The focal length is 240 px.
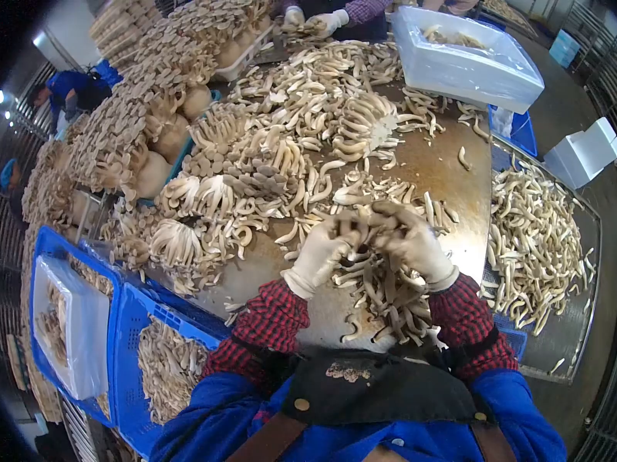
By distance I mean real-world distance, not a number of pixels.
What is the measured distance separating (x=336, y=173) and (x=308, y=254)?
30.7cm

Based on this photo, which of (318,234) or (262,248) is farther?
(262,248)

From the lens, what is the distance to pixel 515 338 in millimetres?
753

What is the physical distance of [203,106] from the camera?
2.128ft

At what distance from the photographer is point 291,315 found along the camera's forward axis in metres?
0.329

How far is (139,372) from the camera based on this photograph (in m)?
0.522

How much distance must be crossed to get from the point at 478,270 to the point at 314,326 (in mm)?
419

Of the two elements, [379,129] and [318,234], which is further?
[379,129]

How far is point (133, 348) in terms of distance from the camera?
51.9 centimetres

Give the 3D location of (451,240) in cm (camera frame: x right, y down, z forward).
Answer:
(33.7, 2.0, 48.9)

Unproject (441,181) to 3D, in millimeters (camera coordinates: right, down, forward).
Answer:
(340, -133, 539)

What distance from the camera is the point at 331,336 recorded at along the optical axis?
49.0 centimetres

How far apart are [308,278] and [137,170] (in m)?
0.523

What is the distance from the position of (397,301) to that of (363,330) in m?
0.100

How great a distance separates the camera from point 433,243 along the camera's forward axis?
30.9cm

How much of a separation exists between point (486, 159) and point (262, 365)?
75.7 cm

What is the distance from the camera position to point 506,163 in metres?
0.646

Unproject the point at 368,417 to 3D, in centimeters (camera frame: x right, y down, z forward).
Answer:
(5.1, 17.2, 16.3)

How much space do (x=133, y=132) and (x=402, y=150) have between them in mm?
696

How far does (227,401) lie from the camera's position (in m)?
0.204
